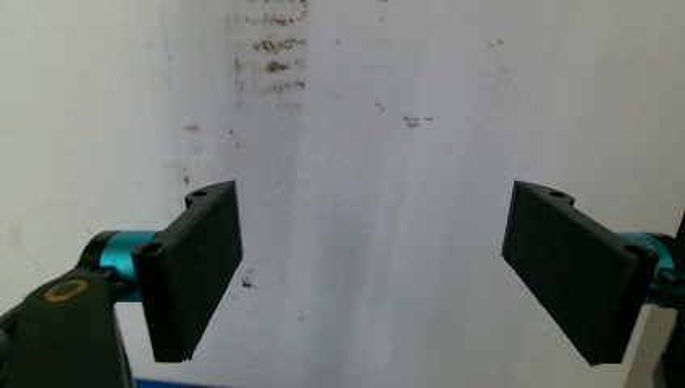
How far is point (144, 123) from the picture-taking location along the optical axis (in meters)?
0.204

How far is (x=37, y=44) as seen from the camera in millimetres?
195

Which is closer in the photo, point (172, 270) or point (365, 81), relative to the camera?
point (172, 270)

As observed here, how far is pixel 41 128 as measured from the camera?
8.18 inches

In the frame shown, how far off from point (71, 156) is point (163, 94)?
0.236 ft

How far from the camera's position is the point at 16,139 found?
21.0 centimetres

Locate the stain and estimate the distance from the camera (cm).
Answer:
(270, 44), 19.0 cm

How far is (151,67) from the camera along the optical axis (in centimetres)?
19.5

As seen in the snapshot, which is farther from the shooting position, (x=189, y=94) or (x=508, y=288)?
(x=508, y=288)

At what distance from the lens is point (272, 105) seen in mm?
198

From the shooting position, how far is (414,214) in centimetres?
21.1

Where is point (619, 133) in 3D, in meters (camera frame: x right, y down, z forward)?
(0.154, -0.034, 0.194)

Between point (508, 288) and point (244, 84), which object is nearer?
point (244, 84)

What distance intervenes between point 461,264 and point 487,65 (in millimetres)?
117

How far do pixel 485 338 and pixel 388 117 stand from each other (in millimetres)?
159

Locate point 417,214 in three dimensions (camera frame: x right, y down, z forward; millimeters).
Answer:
(45, 12, 211)

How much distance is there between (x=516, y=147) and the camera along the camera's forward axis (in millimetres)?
198

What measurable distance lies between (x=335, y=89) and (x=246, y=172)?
0.071 m
